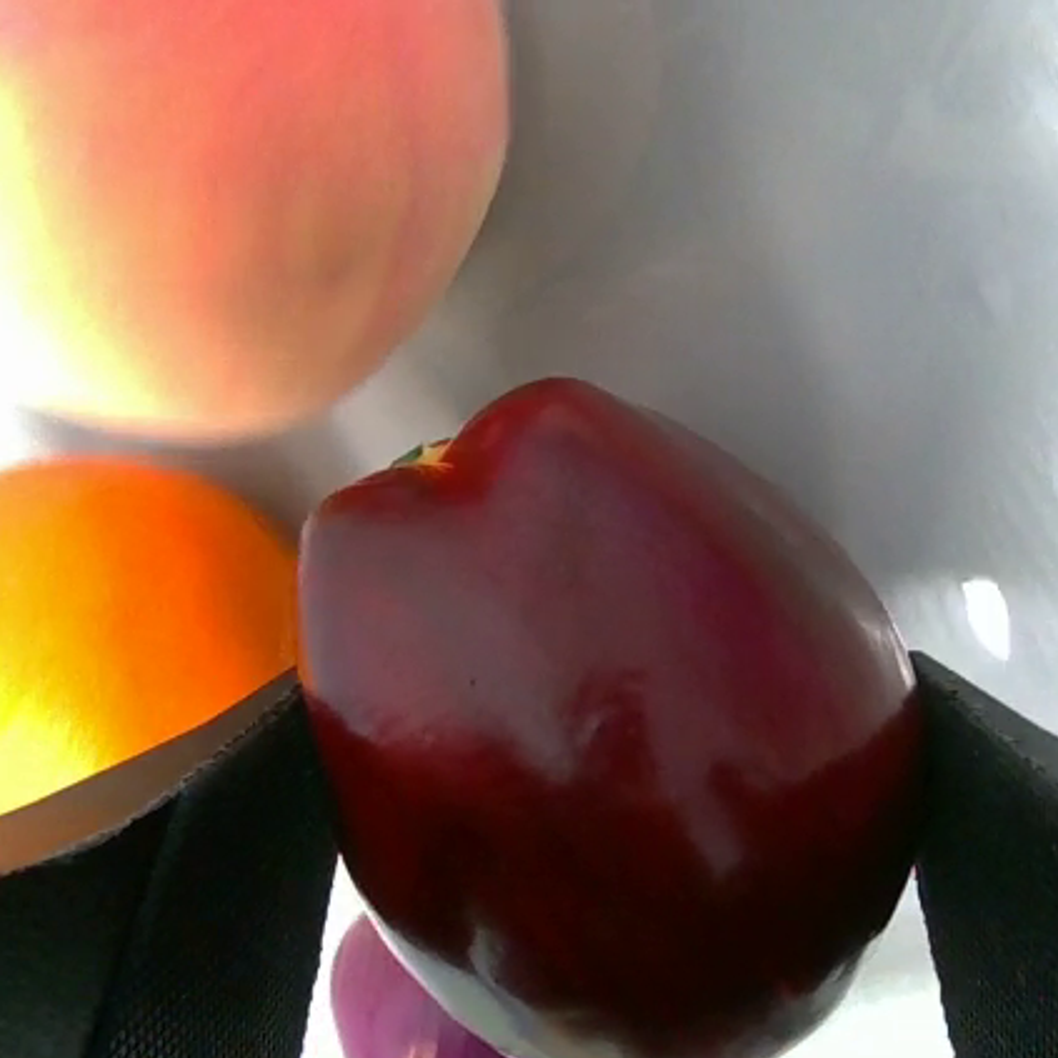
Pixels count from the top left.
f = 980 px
For the dark red fruit, the width is 71 millimeters.
The camera depth at the dark red fruit is 96 millimeters.
